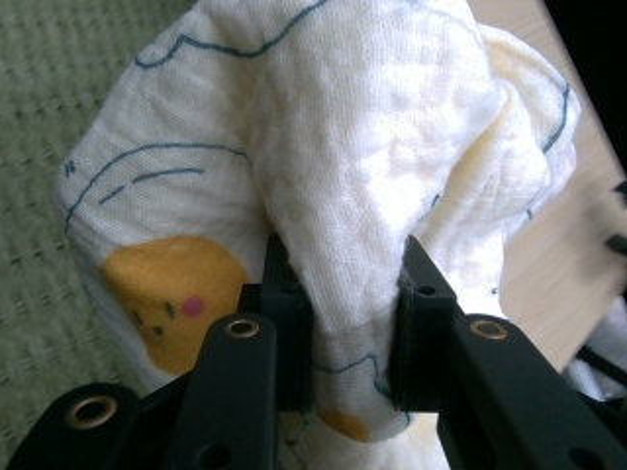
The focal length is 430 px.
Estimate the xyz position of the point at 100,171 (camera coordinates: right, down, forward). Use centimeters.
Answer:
(-5.0, -1.5, 9.9)

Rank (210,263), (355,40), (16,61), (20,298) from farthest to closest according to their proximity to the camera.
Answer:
(16,61) → (20,298) → (210,263) → (355,40)

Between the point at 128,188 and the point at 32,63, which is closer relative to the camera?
the point at 128,188

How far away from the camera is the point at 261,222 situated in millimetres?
107

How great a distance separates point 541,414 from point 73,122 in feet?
0.862

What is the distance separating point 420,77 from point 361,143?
0.018 m

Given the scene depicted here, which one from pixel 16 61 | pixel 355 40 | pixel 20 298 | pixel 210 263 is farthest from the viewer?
pixel 16 61

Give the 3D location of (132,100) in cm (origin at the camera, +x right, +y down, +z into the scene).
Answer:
(-4.2, -3.1, 9.6)

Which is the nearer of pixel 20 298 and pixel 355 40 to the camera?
pixel 355 40

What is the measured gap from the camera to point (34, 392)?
7.81 inches

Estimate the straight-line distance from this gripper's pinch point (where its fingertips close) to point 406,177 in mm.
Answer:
36

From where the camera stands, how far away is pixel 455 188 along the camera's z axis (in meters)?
0.107

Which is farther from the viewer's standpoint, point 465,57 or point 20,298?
point 20,298

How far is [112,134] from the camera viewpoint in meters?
0.098

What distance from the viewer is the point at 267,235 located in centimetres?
10.9

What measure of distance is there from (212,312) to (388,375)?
4.2 cm

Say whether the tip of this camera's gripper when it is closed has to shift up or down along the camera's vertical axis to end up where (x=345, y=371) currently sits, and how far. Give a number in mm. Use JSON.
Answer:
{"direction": "down", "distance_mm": 19}

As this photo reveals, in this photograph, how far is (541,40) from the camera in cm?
59.8

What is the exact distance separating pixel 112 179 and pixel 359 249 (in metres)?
0.061

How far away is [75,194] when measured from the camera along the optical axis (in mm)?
102

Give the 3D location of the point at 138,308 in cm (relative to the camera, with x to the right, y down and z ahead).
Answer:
(-4.1, 1.7, 9.7)

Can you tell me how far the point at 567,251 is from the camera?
0.493 meters

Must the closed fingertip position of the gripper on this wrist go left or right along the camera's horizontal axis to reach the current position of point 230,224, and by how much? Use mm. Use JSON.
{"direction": "left", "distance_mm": 27}

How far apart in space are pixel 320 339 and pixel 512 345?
34 mm

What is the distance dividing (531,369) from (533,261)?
1.437ft

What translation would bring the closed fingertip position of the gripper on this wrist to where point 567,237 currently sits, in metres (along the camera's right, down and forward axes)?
(0.289, -0.004, 0.387)

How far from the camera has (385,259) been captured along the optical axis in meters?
0.081
